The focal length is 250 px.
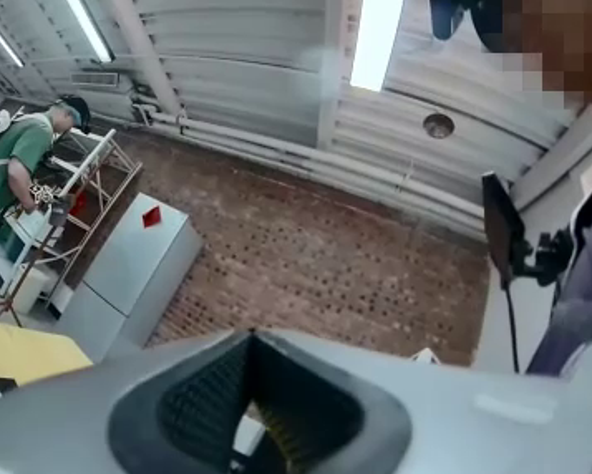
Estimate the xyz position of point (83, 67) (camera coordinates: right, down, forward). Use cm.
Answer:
(-302.4, -246.6, 232.7)

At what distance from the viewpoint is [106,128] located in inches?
112.35

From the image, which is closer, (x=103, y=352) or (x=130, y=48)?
(x=103, y=352)

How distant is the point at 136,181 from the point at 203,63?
1.542 metres

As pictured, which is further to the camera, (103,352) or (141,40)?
(141,40)

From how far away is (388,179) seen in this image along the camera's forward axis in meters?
2.057

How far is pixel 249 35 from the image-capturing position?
1593mm

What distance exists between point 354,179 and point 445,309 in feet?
4.586

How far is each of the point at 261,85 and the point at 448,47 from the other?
1.558 metres

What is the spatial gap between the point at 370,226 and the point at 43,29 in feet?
16.562

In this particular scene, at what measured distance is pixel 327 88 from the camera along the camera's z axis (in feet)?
5.459

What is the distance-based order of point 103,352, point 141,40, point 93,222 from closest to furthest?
point 103,352, point 141,40, point 93,222

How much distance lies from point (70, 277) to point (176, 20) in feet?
9.269

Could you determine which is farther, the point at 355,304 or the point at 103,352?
the point at 355,304

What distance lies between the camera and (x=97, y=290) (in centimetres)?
144.8

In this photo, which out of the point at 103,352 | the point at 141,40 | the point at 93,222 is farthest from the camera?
the point at 93,222

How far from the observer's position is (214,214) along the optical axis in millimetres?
2382

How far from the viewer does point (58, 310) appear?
1.860m

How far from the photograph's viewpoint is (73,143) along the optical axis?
2398mm

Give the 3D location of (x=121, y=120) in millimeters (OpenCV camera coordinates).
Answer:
(-2411, -1629, 2739)

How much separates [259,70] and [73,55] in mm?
3040

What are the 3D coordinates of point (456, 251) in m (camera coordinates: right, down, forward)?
(1.551, 0.162, 2.317)

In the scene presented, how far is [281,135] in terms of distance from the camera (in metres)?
2.633
